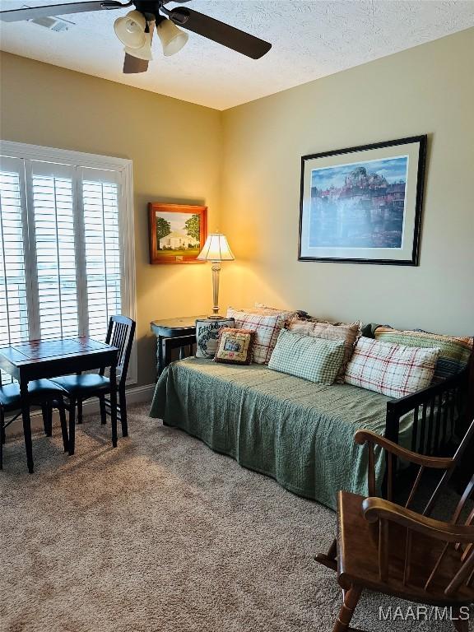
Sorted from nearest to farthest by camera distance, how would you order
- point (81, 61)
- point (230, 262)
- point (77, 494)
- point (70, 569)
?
point (70, 569)
point (77, 494)
point (81, 61)
point (230, 262)

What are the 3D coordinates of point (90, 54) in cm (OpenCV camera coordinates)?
(-103, -183, 312)

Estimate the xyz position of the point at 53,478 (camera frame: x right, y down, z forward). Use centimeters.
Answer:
(-114, 101, 276)

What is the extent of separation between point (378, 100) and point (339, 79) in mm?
410

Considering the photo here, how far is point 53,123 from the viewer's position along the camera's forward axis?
11.1ft

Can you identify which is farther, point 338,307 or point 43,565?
point 338,307

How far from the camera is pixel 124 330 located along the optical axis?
3.42m

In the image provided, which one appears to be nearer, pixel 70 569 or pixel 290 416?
pixel 70 569

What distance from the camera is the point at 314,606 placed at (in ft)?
5.97

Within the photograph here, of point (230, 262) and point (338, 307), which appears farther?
point (230, 262)

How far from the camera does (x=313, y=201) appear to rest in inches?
145

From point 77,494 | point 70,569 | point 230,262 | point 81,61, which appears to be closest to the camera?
point 70,569

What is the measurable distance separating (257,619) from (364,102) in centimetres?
329

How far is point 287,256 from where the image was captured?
13.0 ft

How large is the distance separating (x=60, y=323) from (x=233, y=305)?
5.65 ft

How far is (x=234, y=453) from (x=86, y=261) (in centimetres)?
196

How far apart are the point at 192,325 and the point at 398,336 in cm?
176

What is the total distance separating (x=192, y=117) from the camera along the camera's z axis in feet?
13.8

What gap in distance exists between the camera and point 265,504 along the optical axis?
254 centimetres

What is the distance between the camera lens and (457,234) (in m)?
2.89

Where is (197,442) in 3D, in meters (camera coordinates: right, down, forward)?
(-0.29, 0.94, 3.30)

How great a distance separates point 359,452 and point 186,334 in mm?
1955

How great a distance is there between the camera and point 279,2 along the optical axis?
2.44 meters
